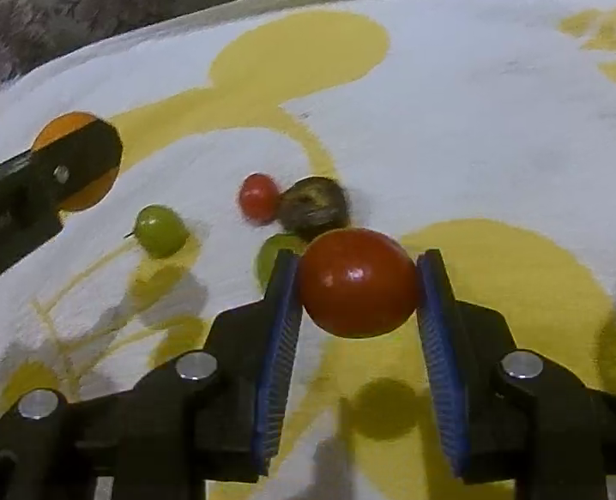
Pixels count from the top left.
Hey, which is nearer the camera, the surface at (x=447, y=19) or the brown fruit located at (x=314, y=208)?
the brown fruit located at (x=314, y=208)
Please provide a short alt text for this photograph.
A robotic gripper holds a round red item above a white and yellow patterned cloth.
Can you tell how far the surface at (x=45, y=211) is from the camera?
about 12.1 cm
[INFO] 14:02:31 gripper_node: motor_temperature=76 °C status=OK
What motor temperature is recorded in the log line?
76 °C
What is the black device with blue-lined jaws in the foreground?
A gripper
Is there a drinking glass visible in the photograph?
No, there is no drinking glass visible in the photograph.
